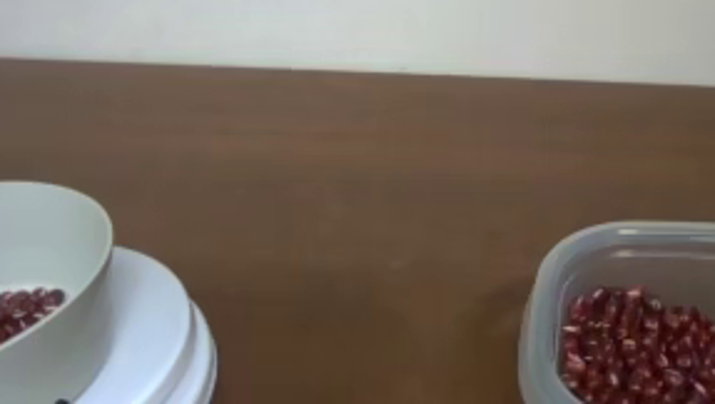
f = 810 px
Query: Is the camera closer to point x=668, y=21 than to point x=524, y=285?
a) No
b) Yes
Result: a
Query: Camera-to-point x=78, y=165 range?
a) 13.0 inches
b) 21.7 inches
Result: b
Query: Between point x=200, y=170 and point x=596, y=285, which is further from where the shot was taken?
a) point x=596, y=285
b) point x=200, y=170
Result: b
